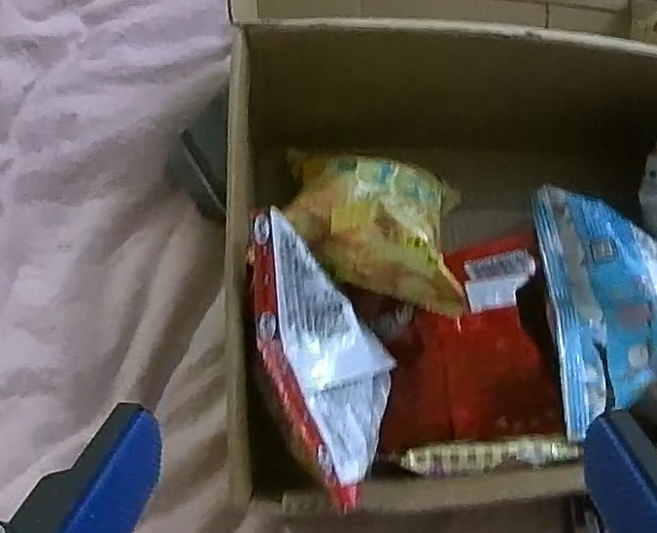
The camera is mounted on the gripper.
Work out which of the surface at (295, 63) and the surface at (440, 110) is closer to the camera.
surface at (295, 63)
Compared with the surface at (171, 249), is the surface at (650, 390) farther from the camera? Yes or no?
no
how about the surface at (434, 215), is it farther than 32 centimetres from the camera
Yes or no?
no
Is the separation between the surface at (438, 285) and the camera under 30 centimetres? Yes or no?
yes
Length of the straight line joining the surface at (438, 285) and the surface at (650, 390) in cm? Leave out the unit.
11.1
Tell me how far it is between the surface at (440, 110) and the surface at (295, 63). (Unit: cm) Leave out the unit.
8.1
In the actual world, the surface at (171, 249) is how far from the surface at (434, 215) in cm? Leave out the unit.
15.2
